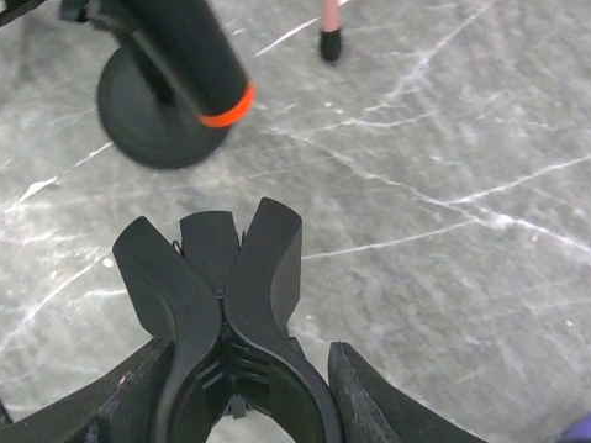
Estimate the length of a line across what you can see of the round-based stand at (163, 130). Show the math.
Real size ~ 10.3 cm
Edges: (100, 79), (200, 161)
Size in the image = sqrt((200 - 100)**2 + (161 - 79)**2) = 129 px
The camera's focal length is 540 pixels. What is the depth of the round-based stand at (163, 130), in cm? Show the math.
Depth = focal length * real size / size in the image = 540 * 10.3 / 129 = 43.1 cm
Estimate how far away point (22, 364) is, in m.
0.438
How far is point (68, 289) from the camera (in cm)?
44.2
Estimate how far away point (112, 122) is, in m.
0.435
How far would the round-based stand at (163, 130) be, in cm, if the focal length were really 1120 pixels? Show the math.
Depth = focal length * real size / size in the image = 1120 * 10.3 / 129 = 89.4 cm
